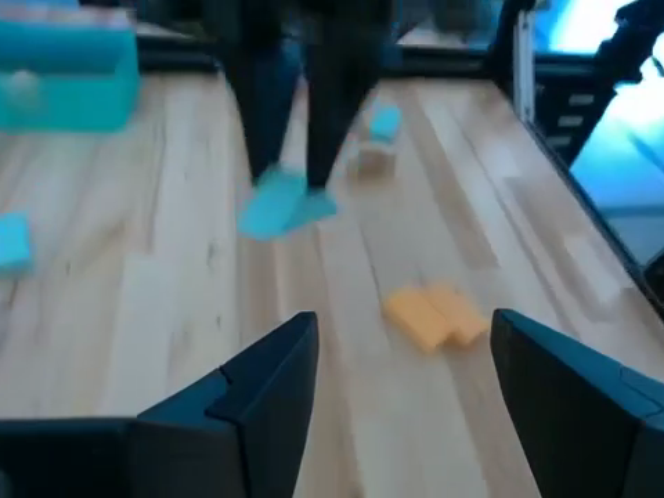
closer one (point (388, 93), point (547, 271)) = Point (547, 271).
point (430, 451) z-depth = 32 cm.
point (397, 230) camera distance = 47 cm.
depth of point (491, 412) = 34 cm.
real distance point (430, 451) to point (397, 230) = 22 cm.
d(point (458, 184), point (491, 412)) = 28 cm.
